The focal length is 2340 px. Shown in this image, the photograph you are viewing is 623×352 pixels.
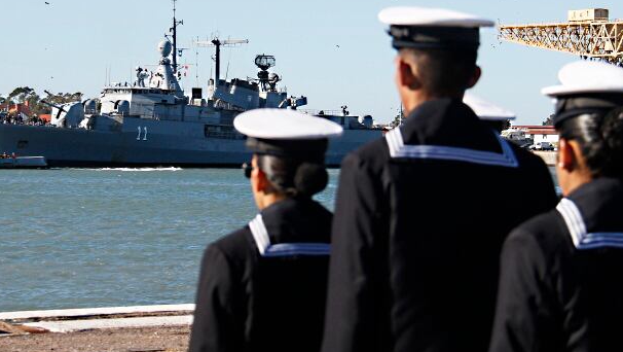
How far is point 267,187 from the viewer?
603cm

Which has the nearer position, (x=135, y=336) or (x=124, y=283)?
(x=135, y=336)

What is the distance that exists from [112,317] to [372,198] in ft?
41.6

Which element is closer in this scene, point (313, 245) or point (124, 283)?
point (313, 245)

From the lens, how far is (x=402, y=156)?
5.12m

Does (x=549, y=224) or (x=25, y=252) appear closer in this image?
(x=549, y=224)

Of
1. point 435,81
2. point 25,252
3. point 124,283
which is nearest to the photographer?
point 435,81

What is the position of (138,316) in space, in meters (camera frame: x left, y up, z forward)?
(1.31, -1.06, 17.69)

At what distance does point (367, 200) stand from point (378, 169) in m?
0.09

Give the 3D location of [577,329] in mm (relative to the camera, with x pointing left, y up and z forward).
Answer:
(-520, -301, 4574)

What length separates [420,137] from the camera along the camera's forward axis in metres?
5.22

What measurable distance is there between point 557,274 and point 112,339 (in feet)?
36.7

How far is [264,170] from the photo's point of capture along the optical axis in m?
6.02

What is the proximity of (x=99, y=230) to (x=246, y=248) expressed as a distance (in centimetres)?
5663

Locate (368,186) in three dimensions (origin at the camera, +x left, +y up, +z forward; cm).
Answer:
(-12, -2, 501)

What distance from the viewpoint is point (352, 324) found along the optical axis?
491 cm

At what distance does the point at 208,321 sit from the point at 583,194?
1181mm

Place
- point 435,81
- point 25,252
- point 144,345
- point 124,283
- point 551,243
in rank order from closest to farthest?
point 551,243 → point 435,81 → point 144,345 → point 124,283 → point 25,252

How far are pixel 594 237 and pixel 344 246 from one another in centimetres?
59

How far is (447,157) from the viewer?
5.25m

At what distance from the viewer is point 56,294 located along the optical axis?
35.0 meters

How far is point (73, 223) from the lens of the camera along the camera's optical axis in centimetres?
6608

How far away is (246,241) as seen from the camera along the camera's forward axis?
19.0 feet
